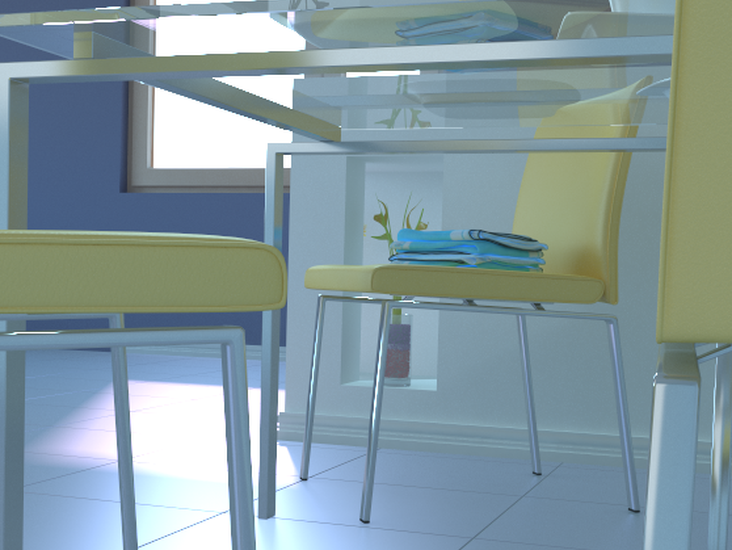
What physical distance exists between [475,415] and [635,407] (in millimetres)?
327

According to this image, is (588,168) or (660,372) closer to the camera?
(660,372)

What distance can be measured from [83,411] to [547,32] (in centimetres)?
220

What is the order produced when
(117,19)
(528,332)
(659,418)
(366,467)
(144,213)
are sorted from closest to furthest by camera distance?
(659,418) → (117,19) → (366,467) → (528,332) → (144,213)

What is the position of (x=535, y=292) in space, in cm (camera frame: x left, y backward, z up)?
(-26, -177, -3)

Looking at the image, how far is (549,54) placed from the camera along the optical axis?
0.94 m

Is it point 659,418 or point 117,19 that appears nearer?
point 659,418

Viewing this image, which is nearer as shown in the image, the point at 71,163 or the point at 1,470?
the point at 1,470

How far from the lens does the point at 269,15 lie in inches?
39.1

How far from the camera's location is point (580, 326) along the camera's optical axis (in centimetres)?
234

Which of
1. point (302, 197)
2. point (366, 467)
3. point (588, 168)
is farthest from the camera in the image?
point (302, 197)

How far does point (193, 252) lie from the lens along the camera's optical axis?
664 mm

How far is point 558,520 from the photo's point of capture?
5.77 feet

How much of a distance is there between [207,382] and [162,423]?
3.57ft

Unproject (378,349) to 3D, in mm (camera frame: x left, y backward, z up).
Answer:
(-18, -1706, -110)

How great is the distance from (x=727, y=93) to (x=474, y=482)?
1555mm

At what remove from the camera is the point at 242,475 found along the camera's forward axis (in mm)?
675

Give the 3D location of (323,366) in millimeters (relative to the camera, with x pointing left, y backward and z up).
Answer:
(93, -2521, -200)

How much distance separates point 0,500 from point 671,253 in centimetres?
75

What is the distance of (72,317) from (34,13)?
0.93 ft

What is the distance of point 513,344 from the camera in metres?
2.39

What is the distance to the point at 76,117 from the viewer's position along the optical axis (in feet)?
17.3

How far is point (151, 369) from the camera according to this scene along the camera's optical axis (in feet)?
14.2
